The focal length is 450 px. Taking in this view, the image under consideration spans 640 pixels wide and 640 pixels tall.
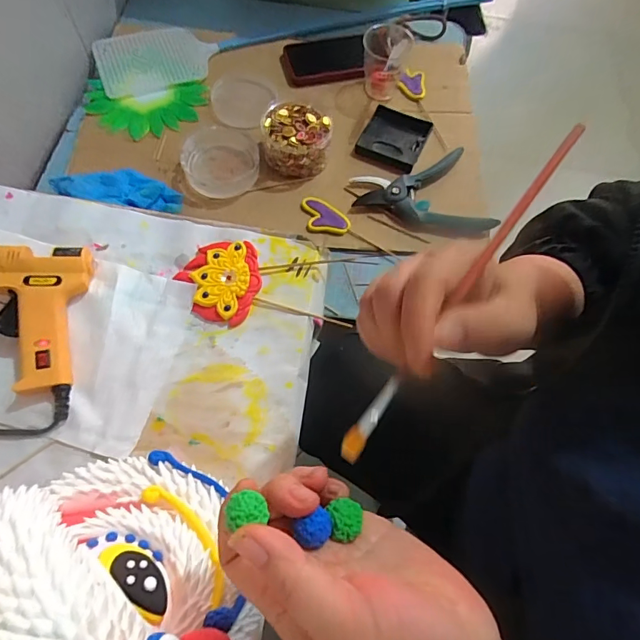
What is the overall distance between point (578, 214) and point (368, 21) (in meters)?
0.676

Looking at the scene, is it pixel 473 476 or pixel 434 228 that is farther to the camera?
pixel 434 228

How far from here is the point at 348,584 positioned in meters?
0.174

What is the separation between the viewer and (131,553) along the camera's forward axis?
24.1 centimetres

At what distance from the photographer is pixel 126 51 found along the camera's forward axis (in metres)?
0.709

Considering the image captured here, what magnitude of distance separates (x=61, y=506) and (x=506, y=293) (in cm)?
30.4

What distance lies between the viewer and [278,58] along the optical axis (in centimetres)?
75.8

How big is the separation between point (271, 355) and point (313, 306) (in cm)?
5.9

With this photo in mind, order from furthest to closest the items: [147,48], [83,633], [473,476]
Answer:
[147,48]
[473,476]
[83,633]

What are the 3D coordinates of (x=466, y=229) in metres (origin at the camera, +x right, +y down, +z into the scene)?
(0.201, -0.124, 0.621)

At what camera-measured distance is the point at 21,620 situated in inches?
7.31

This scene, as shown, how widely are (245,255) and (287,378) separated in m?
0.120

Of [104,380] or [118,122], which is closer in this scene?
[104,380]

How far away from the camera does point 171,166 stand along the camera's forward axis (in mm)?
646

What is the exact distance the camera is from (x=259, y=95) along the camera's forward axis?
71.5 centimetres

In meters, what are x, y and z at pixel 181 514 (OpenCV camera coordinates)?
(-0.086, 0.121, 0.281)

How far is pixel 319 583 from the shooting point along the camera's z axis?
0.553 ft

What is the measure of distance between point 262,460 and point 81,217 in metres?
0.282

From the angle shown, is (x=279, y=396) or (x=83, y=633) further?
(x=279, y=396)

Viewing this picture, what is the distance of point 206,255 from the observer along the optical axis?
16.15 inches

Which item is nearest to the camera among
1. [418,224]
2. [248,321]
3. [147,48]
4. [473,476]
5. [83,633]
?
[83,633]

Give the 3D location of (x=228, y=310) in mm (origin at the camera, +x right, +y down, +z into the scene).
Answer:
(-79, -8, 390)

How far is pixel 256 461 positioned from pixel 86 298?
20.5 centimetres
